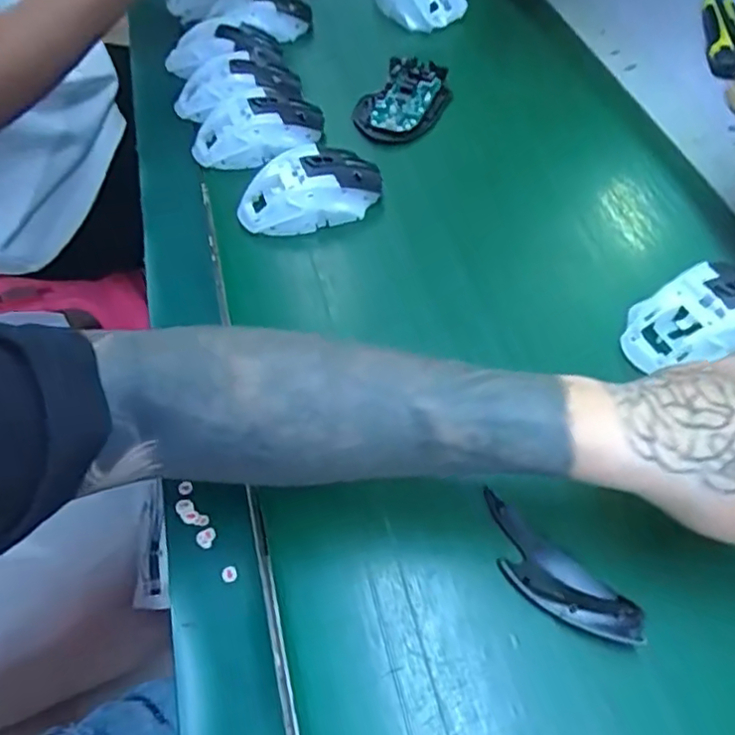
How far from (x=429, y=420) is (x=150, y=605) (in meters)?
0.653

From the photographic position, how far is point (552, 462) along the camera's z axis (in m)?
0.270

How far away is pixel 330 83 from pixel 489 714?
0.622m

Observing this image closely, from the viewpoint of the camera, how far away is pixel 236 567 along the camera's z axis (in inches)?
13.35

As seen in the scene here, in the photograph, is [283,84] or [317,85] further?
[317,85]

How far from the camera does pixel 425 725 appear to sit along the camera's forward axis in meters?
0.295

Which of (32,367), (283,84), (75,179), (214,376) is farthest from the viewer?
(75,179)

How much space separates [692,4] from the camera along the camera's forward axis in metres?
0.694

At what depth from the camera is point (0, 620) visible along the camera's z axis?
0.563 meters

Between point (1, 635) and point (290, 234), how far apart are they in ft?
1.550

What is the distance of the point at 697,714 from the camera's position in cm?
29.7

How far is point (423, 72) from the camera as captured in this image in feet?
1.907

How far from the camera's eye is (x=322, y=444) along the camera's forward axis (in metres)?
0.280

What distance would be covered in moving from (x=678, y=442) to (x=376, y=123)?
0.402 meters

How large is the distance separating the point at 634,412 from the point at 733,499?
0.054 metres

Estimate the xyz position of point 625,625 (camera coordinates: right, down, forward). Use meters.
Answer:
(0.127, 0.127, 0.303)

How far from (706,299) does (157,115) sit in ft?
1.594

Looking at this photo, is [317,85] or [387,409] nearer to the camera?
[387,409]

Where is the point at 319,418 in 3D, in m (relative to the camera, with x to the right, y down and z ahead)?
(-0.022, 0.023, 0.277)

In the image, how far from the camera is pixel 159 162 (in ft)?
1.813

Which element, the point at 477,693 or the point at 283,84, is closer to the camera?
the point at 477,693

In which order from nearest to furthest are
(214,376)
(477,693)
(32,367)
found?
(32,367) < (214,376) < (477,693)

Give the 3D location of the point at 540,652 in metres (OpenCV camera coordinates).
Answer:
(0.088, 0.145, 0.313)
